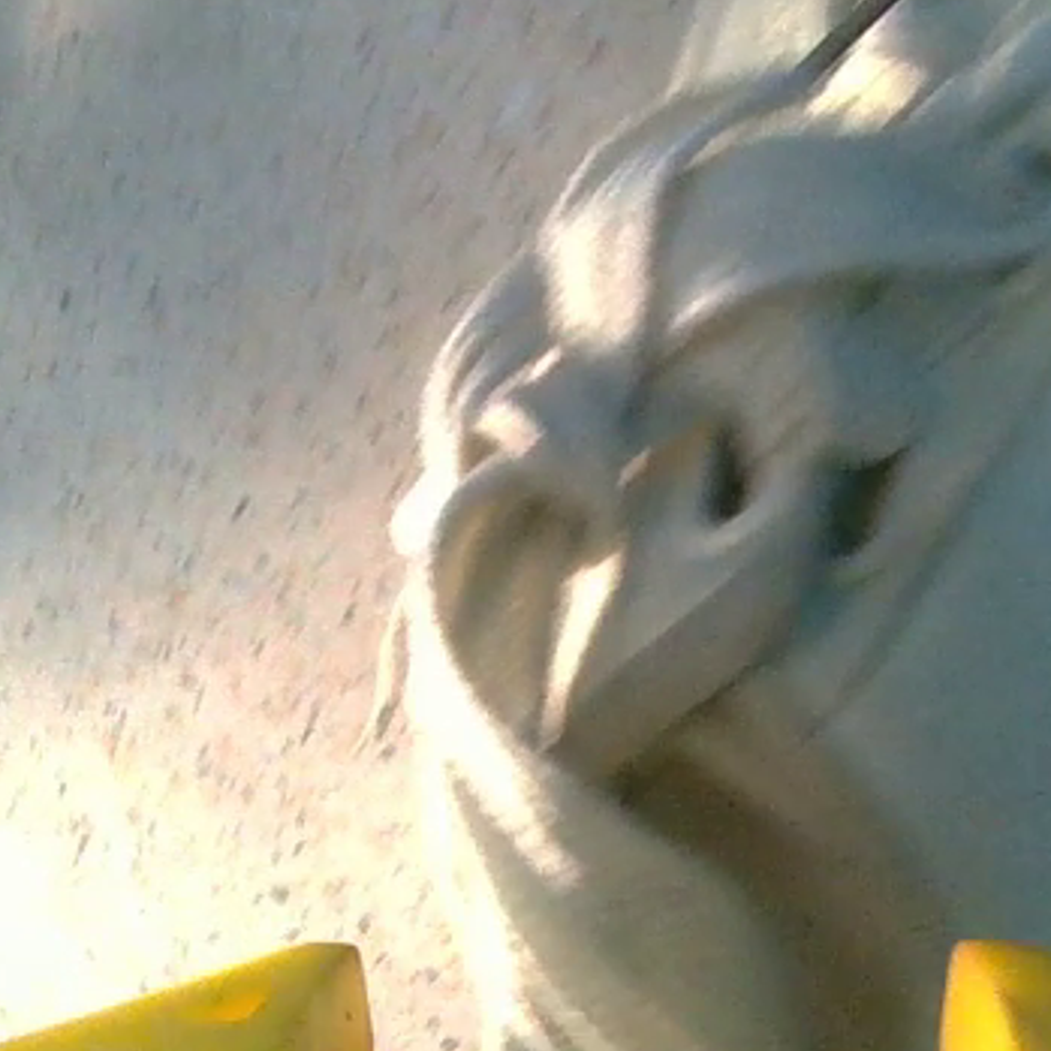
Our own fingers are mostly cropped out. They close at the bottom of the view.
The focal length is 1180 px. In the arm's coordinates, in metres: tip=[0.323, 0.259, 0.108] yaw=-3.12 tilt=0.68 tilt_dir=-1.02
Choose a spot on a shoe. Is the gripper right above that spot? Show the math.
Shoe: at (862, 441)
Going straight down, the gripper lands at: (714, 967)
Gap right in the picture ≈ 0.014 m
Gap up in the picture ≈ 0.048 m
Picture right, in the arm's axes = (cos(yaw), sin(yaw)) = (cos(-3.12), sin(-3.12)) = (-1.000, -0.022)
Picture up, in the arm's axes = (-sin(yaw), cos(yaw)) = (0.022, -1.000)
Move = gap right × picture right + gap up × picture up = 0.014 × (-1.000, -0.022) + 0.048 × (0.022, -1.000) = (-0.013, -0.048) m
Goal = tip + move = (0.323, 0.259) + (-0.013, -0.048) = (0.310, 0.211) m
Distance to move = √((-0.013)² + (-0.048)²) = 0.050 m
Lined up (within 0.02 m)? 0.050 ≥ 0.02, so no
